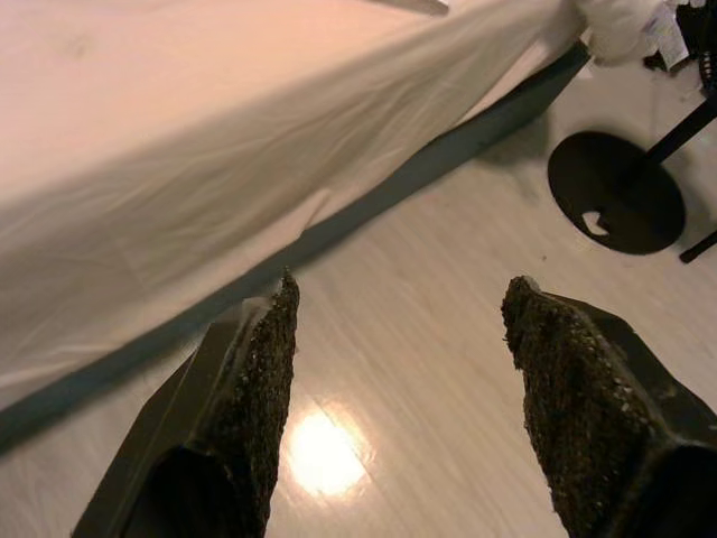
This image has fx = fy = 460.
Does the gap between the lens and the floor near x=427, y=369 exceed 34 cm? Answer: yes
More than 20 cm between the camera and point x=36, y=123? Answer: yes
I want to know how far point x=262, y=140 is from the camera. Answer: 45 cm
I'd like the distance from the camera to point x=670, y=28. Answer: 65 cm
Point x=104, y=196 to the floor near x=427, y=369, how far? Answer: 56 cm
